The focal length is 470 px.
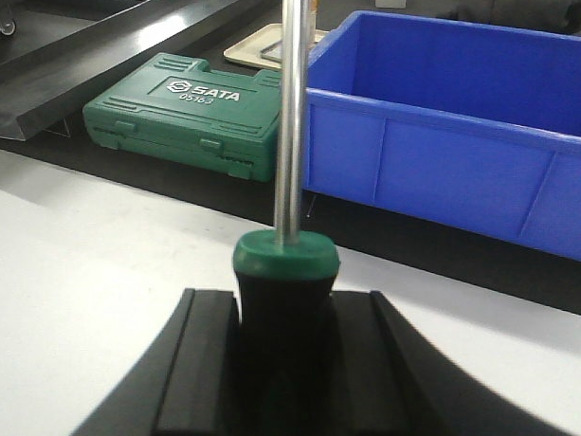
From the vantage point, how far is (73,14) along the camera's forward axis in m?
1.67

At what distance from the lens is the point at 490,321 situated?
1.927 ft

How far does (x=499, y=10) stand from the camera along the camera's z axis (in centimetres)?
113.0

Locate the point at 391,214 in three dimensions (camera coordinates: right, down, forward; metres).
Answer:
(0.147, -0.005, 0.683)

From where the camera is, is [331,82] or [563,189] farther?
[331,82]

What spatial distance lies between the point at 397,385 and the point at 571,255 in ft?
2.04

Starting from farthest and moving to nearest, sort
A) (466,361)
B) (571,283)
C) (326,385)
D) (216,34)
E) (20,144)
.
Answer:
(216,34) → (20,144) → (571,283) → (466,361) → (326,385)

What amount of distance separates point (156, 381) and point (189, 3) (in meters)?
1.50

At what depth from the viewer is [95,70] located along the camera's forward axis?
3.297 feet

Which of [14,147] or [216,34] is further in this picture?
[216,34]

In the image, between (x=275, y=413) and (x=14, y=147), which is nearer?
(x=275, y=413)

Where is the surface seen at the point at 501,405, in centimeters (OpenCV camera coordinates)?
(3.3, 2.9, 7.5)

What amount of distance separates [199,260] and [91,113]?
327 mm

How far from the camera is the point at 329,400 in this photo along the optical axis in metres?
0.09

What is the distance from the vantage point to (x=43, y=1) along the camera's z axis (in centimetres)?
176.2

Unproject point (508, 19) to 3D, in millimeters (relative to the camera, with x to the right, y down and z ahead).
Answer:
(524, -479, 1126)

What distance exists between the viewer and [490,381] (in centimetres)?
52.8

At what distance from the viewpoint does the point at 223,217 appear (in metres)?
0.73

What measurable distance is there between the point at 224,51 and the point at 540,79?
69.5 cm

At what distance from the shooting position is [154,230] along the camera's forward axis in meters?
0.71

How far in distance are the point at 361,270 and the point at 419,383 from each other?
0.58m

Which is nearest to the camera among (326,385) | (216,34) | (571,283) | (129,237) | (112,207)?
(326,385)

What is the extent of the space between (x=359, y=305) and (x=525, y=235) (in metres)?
0.58
